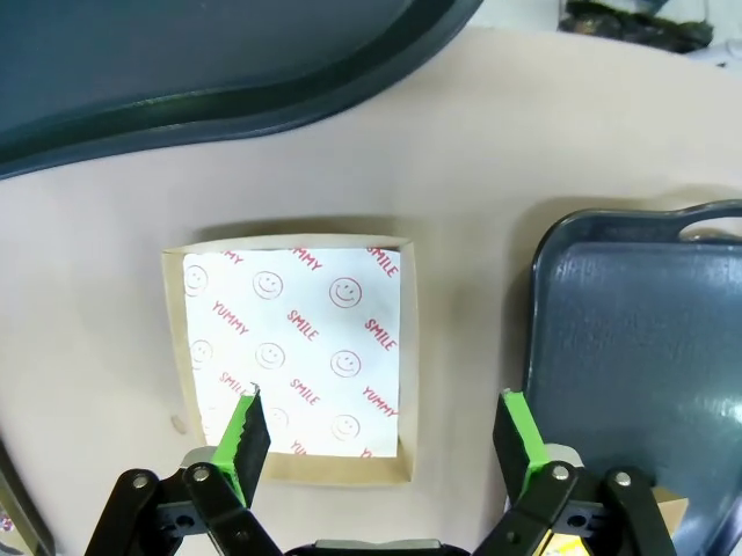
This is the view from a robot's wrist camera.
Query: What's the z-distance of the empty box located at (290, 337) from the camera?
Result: 9.4 in
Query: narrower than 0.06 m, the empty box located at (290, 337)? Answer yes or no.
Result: No
